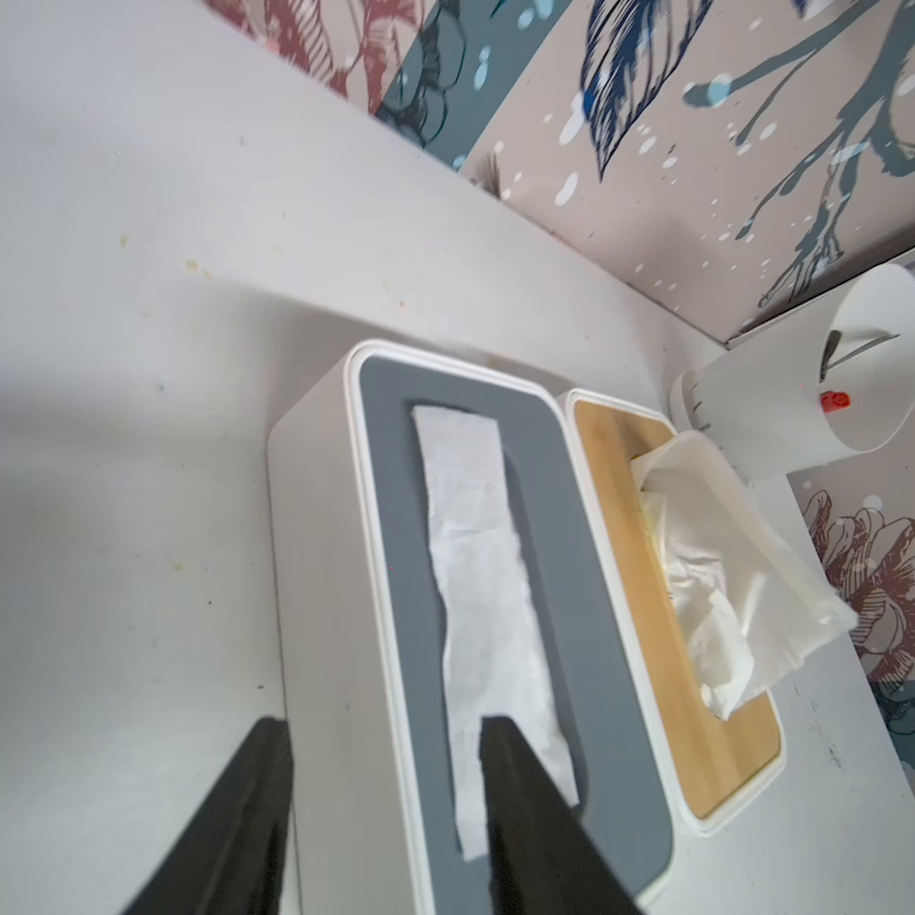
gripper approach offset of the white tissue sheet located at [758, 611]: 9.5 centimeters
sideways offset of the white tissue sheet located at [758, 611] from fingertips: right 14.9 centimeters
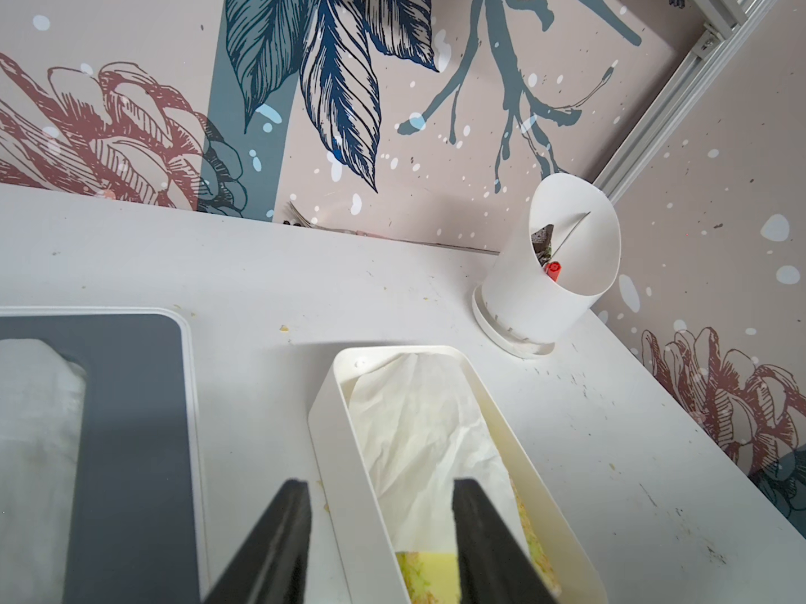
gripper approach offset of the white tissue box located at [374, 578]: 4.6 centimeters
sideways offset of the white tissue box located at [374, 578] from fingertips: left 0.5 centimeters
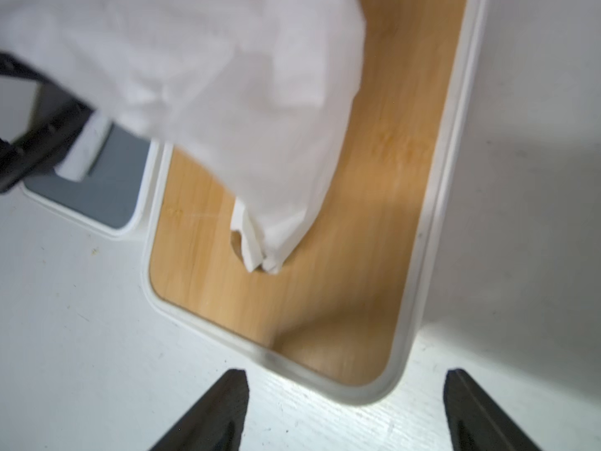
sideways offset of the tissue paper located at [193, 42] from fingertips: left 2.7 centimeters
